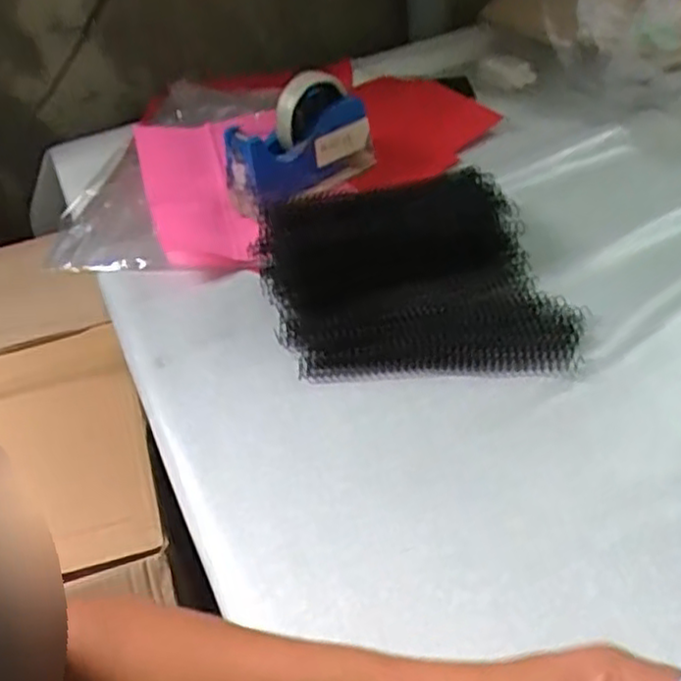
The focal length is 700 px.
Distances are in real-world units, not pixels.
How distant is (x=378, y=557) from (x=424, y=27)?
1.01m

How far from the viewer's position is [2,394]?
30.05 inches

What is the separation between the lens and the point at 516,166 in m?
0.76

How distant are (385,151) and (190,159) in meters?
0.33

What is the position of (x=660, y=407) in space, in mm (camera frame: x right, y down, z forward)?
(232, 49, 505)

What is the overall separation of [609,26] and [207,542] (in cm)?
77.1

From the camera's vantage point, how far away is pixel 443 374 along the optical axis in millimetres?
561

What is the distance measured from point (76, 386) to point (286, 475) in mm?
372

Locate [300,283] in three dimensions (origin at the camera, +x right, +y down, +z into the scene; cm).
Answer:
(-3.5, -5.0, 61.2)

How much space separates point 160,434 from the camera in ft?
1.78

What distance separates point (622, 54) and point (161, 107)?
25.08 inches

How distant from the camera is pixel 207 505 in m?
0.48

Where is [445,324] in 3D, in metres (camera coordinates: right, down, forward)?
(0.088, -0.013, 0.589)

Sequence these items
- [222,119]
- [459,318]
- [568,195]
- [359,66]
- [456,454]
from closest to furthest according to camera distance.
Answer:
[456,454], [459,318], [568,195], [222,119], [359,66]

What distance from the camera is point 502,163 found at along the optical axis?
0.76m

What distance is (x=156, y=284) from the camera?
2.303 feet

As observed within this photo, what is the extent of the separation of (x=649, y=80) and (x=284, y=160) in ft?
1.34

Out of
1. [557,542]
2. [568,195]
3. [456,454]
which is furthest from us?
[568,195]

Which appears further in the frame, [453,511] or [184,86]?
[184,86]

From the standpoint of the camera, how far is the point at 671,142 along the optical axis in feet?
2.52

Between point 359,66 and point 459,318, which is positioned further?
point 359,66

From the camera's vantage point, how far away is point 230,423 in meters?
0.54

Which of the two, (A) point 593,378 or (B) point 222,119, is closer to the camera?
(A) point 593,378
